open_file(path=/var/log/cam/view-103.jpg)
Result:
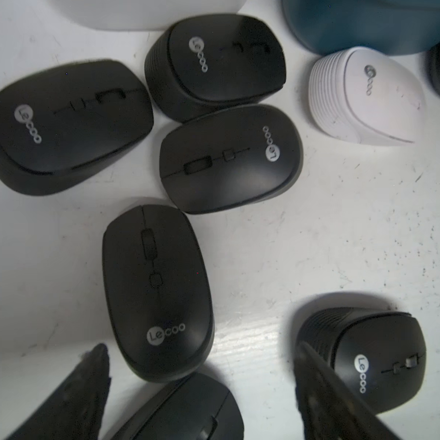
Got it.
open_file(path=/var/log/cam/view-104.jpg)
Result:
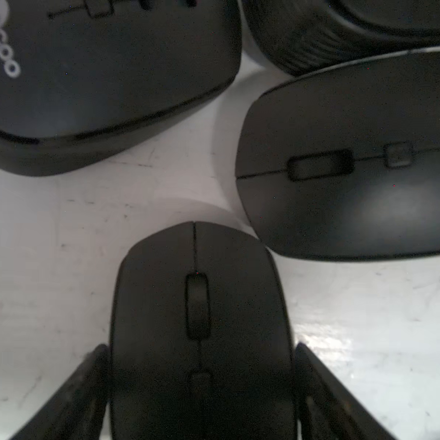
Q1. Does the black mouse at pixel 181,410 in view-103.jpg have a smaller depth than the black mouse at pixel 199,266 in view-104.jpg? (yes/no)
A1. No

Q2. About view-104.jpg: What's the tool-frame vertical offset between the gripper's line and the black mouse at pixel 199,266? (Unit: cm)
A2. Up by 3.9 cm

